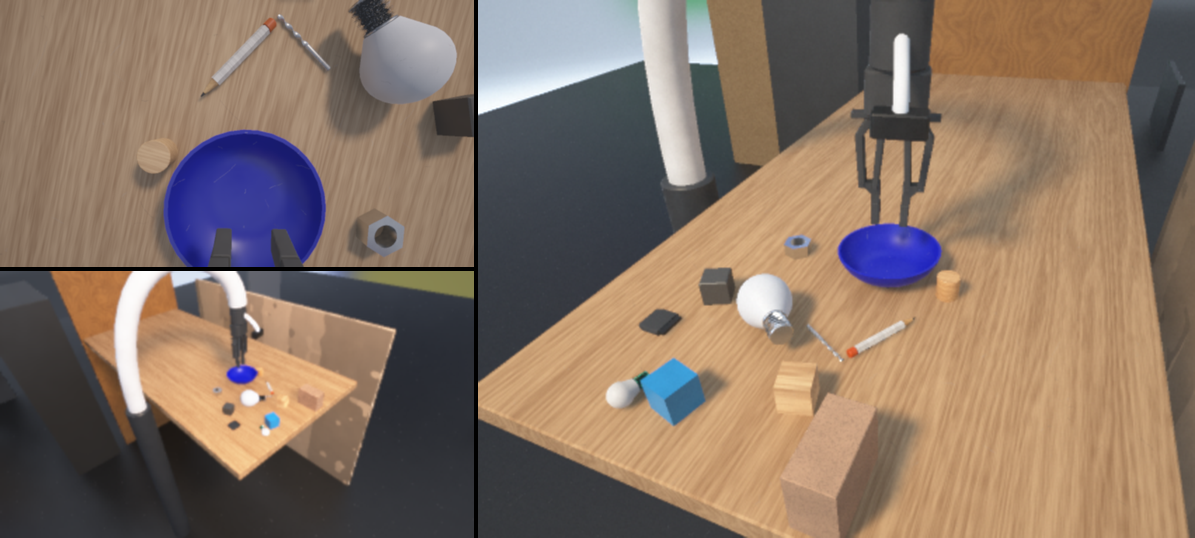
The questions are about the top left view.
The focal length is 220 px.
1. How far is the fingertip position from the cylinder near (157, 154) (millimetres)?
Roughly 92 millimetres.
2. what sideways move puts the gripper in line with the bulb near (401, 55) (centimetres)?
Close to 10.3 centimetres right.
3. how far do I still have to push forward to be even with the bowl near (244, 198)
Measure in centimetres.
The bowl near (244, 198): 6.4 centimetres.
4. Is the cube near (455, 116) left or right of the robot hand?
I'd say right.
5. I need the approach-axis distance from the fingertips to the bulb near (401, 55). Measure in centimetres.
Close to 2.2 centimetres.
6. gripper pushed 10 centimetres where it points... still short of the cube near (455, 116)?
No.
